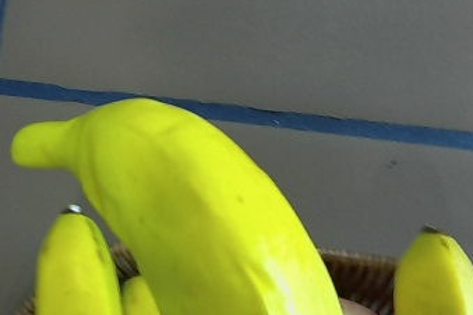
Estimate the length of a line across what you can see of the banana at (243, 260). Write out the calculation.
True size: about 3.6 cm
Edges: (161, 314), (301, 224)
Apparent size = sqrt((301 - 161)^2 + (314 - 224)^2) = 166 px
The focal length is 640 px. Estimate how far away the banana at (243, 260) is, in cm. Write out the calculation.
Distance = focal length * true size / apparent size = 640 * 3.6 / 166 = 13.9 cm
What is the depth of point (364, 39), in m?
0.368
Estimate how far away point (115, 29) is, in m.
0.386
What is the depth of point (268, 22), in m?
0.376
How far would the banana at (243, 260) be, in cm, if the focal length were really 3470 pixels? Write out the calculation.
Distance = focal length * true size / apparent size = 3470 * 3.6 / 166 = 75.3 cm
